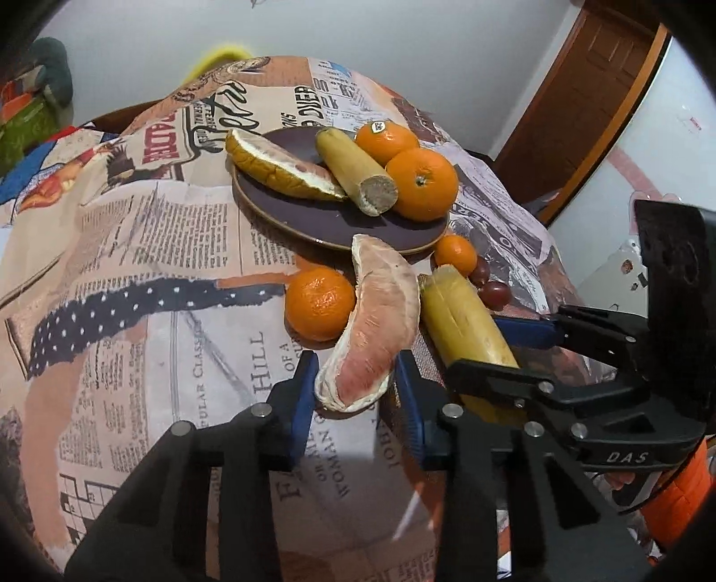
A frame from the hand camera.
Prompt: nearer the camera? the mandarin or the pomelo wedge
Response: The mandarin

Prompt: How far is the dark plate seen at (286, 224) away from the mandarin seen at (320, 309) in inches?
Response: 2.9 inches

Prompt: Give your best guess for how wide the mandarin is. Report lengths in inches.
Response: 1.3 inches

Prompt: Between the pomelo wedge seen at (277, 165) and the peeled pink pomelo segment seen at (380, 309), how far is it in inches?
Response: 5.1 inches

